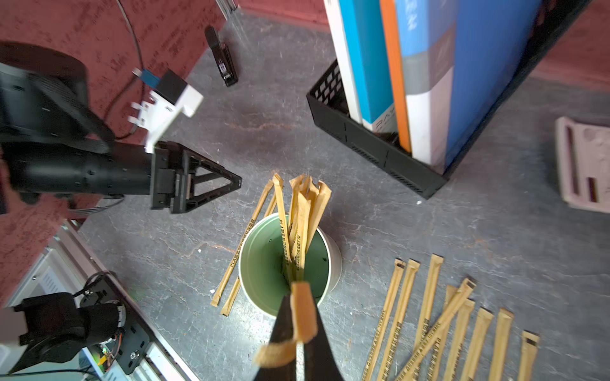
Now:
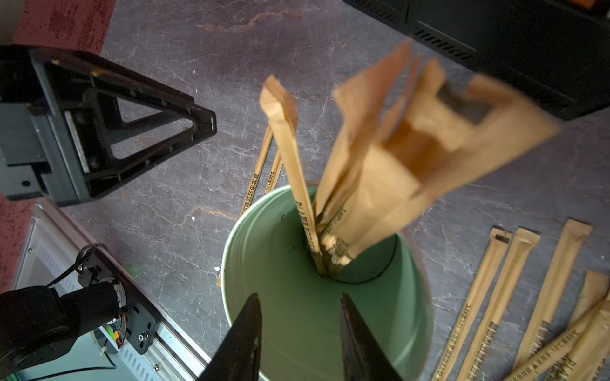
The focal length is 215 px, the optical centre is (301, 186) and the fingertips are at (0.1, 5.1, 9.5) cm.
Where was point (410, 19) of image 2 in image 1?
[348, 140]
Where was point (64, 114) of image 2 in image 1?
[188, 175]
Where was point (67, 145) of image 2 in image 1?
[185, 187]
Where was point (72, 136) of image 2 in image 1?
[188, 183]
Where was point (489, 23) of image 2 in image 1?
[380, 151]
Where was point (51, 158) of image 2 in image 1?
[176, 192]
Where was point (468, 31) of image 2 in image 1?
[373, 151]
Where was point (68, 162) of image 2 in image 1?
[182, 194]
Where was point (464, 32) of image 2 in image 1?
[372, 151]
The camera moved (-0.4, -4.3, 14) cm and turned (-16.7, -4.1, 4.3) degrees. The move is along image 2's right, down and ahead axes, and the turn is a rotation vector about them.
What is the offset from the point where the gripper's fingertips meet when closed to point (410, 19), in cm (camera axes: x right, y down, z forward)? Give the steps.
Match in image 1: (348, 140)
Lens distortion: small
Corrected for the turn = (348, 140) rotated by (16.7, 4.1, -4.3) degrees = (365, 61)
Shift in x = 365 - 410 = -45 px
Pixels from centre = 365 - 301 = 64 px
Depth = (focal length × move right - pixels from centre × move ahead) / shift = (215 × (-0.4) - 64 × 14) / (-45) = (-86 - 896) / (-45) = -982 / (-45) = 21.8 cm
Right of the camera ≈ 11.1 cm
Down from the camera ≈ -15.9 cm
Offset = (right, down, depth) - fingertips = (11.1, -15.9, 21.8) - (0.1, 5.1, 9.5) = (11.0, -21.0, 12.3) cm
Would closing now pinch that exact spot? no
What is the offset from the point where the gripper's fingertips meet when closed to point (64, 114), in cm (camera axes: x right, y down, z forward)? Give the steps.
Match in image 1: (188, 175)
Lens distortion: small
Corrected for the turn = (188, 175) rotated by (16.7, 4.1, -4.3) degrees = (199, 119)
Shift in x = 199 - 64 = 135 px
Pixels from centre = 199 - 301 = -102 px
Depth = (focal length × move right - pixels from centre × move ahead) / shift = (215 × (-0.4) - (-102) × 14) / 135 = (-86 - (-1428)) / 135 = 1342 / 135 = 9.9 cm
Right of the camera ≈ -11.0 cm
Down from the camera ≈ -3.1 cm
Offset = (right, down, depth) - fingertips = (-11.0, -3.1, 9.9) - (0.1, 5.1, 9.5) = (-11.1, -8.2, 0.4) cm
Would closing now pinch that exact spot? no
